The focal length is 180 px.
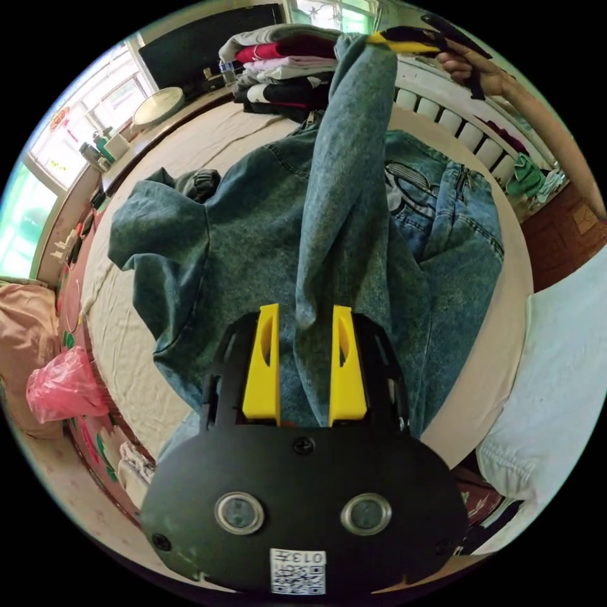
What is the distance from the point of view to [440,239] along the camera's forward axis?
19.1cm

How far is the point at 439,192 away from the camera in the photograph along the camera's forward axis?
21.2 centimetres

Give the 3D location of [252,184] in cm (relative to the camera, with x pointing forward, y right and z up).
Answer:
(20.6, -7.6, 17.3)

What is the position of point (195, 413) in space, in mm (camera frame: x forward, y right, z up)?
(150, -121, -115)

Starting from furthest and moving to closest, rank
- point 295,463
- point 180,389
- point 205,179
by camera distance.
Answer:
1. point 205,179
2. point 180,389
3. point 295,463

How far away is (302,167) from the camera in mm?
229

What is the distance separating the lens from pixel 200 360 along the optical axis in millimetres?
182

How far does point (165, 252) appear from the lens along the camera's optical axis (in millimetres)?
183

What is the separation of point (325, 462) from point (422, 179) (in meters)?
0.388

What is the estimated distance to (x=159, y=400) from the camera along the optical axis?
0.622ft

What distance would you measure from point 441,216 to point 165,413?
50.1 cm

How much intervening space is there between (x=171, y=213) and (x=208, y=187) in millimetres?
76

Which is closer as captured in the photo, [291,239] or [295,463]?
[295,463]

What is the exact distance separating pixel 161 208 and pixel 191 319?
0.171 m

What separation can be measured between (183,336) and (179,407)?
4.55 inches

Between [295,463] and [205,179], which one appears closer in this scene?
[295,463]

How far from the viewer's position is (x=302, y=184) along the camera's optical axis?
0.221m

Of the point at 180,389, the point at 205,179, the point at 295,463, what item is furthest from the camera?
the point at 205,179

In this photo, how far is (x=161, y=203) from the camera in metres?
0.177

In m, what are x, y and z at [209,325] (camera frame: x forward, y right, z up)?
(0.188, -0.113, -0.020)

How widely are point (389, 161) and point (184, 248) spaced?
0.362m

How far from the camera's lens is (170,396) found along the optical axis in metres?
0.191

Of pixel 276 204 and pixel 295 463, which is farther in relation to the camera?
pixel 276 204
